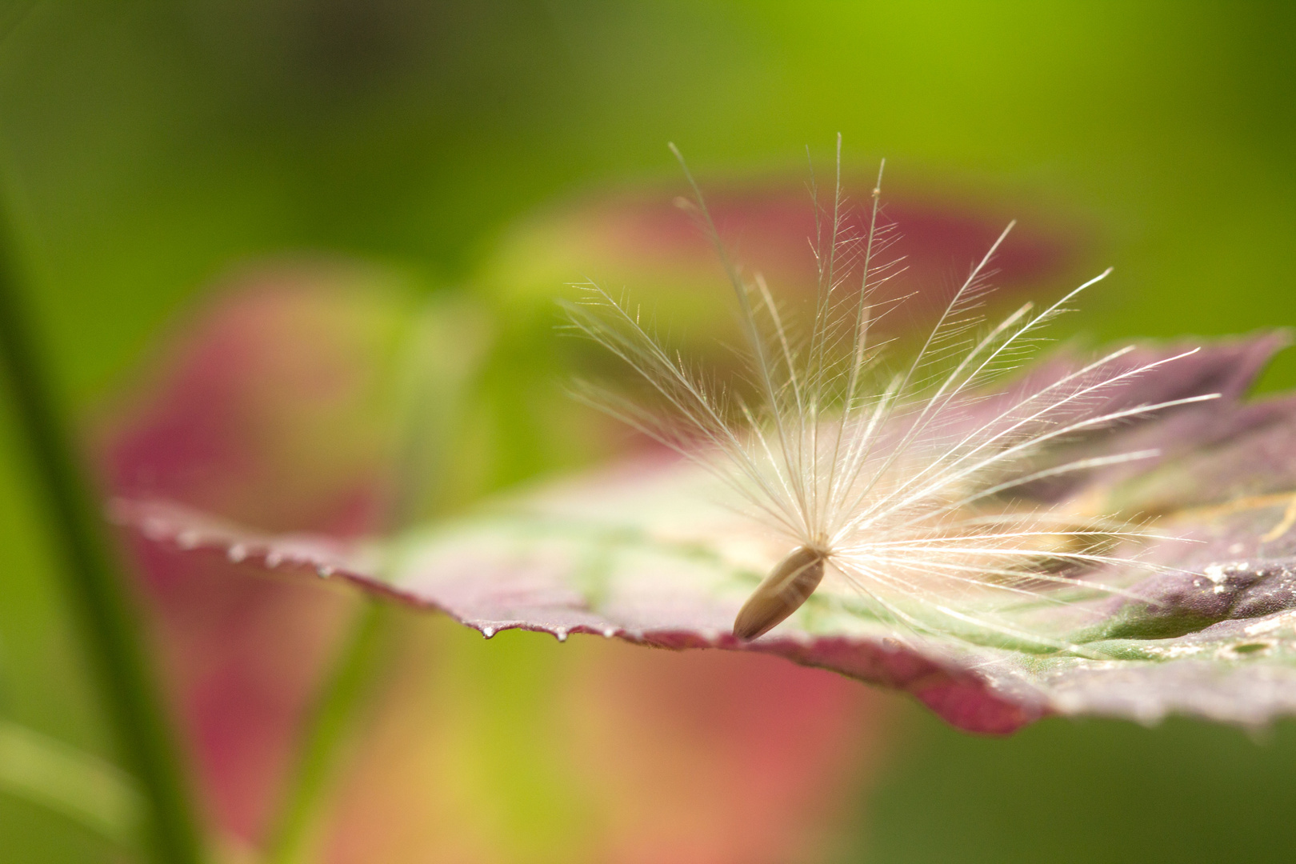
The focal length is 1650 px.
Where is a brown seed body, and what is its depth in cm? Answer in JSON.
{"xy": [781, 592], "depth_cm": 5.1}
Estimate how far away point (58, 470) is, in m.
0.063
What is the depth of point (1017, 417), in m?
0.057
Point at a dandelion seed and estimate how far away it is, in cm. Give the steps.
Location: (893, 442)
Edges: (566, 307), (1147, 566)
Span in the image = √((1147 − 566)² + (566 − 307)²) = 636 px
Real span ≈ 2.2 cm
Distance from the camera = focal length × real span ÷ span in the image = 1650 × 2.2 ÷ 636 = 5.7 cm
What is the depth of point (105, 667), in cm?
6.4
